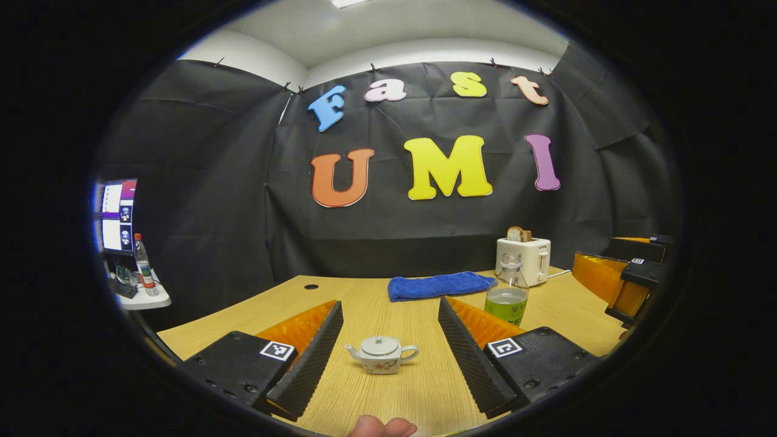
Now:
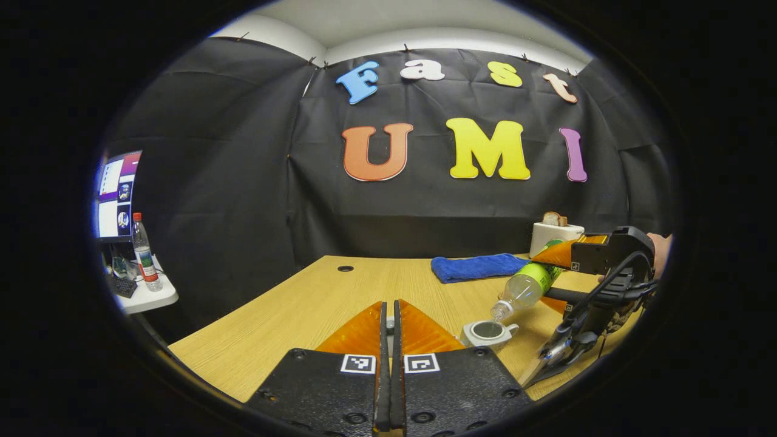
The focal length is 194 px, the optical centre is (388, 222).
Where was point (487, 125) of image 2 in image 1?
[445, 143]
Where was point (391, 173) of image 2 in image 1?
[353, 199]
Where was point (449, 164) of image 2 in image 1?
[407, 186]
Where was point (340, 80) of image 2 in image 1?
[311, 107]
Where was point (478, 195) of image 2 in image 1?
[437, 215]
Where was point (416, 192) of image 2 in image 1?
[376, 215]
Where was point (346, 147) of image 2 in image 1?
[314, 175]
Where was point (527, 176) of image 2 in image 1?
[488, 191]
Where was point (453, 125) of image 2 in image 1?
[411, 146]
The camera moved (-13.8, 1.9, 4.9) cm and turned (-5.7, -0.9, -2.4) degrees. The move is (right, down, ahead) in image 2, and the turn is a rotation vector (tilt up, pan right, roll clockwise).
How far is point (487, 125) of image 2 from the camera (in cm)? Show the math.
Match in image 1: (445, 143)
Lens distortion: too large to triangulate
Depth ≈ 63.0 cm
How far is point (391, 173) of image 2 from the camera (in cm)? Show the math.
Match in image 1: (353, 199)
Lens distortion: small
With the camera's turn undone = (353, 199) rotated by (5.7, 0.9, 2.4) degrees = (357, 178)
Disparity in x = 357 − 391 = -34 px
Pixels from centre = 357 − 388 = -31 px
Depth = (focal length × move right − pixels from centre × move ahead) / disparity = (194 × (-13.8) − (-31) × 4.9) / (-34) = (-2677.2 − (-151.9)) / (-34) = -2525.3 / (-34) = 74.3 cm
